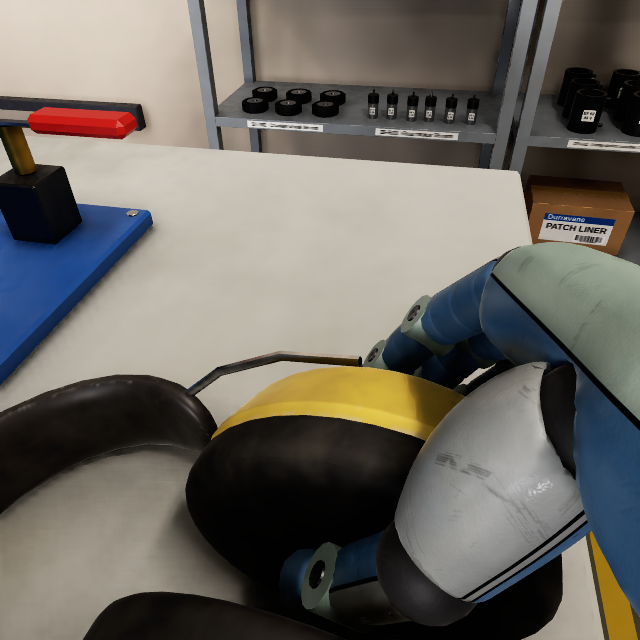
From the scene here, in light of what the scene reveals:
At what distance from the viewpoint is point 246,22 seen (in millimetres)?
1795

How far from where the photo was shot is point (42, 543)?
18.2 cm

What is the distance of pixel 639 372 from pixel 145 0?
2233 millimetres

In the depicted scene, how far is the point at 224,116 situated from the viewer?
1.631m

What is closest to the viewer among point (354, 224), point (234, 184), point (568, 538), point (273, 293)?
point (568, 538)

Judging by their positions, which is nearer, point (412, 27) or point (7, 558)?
point (7, 558)

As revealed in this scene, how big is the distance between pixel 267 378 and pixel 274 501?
123 millimetres

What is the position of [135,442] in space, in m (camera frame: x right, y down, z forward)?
(-0.071, 0.047, 0.201)

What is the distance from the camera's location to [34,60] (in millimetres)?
2090

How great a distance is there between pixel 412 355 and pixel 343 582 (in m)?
0.068

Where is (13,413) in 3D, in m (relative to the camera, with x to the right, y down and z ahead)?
(-0.107, 0.033, 0.181)

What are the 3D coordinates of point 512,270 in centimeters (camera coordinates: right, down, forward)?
(3.8, -1.0, 10.3)

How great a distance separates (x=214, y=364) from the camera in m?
0.250

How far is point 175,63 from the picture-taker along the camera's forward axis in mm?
1976

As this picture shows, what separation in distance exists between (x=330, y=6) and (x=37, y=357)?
1842 millimetres

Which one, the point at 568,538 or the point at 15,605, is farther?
the point at 15,605

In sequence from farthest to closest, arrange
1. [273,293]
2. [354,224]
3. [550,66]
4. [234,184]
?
[550,66]
[234,184]
[354,224]
[273,293]

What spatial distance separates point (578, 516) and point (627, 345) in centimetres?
2.4

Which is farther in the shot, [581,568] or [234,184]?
[234,184]

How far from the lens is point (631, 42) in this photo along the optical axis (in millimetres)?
1628

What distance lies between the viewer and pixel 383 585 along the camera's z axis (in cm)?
9.0

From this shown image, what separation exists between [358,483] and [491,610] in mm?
44

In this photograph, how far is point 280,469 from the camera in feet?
0.381
